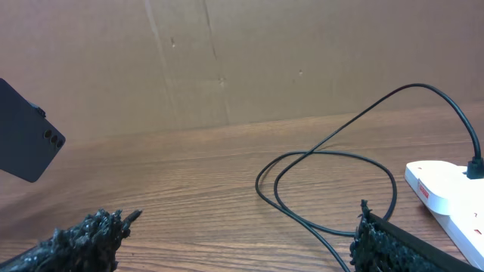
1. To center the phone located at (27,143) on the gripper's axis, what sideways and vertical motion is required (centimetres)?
26.7 cm left; 6.6 cm down.
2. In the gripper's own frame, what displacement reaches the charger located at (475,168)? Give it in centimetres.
24.6 cm right; 6.7 cm down; 14.7 cm forward.
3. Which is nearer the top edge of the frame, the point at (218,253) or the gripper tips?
The gripper tips.
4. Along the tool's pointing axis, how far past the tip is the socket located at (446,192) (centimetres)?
13.8 cm.
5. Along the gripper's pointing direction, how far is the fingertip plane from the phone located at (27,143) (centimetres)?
19.8 cm.
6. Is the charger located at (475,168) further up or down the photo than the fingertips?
Up.
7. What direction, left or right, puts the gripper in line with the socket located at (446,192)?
Right.
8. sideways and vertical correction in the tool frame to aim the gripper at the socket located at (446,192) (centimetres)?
21.8 cm right; 9.1 cm down.
